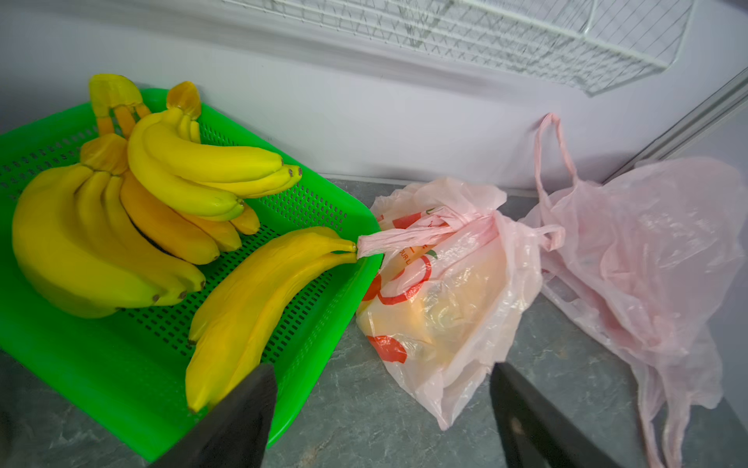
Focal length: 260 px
State whether the spare bananas appears left or right of the gripper. Use a full sentence. -> The spare bananas is positioned to the gripper's left.
Euclidean distance, fingertips → the knot? Tell me briefly. -> Straight-line range from the fingertips to the knot: 9.3in.
how far till the fingertips are even with the spare bananas
Use a full sentence. -> Moving straight along its axis, the tool tip reaches the level of the spare bananas after 5.9in.
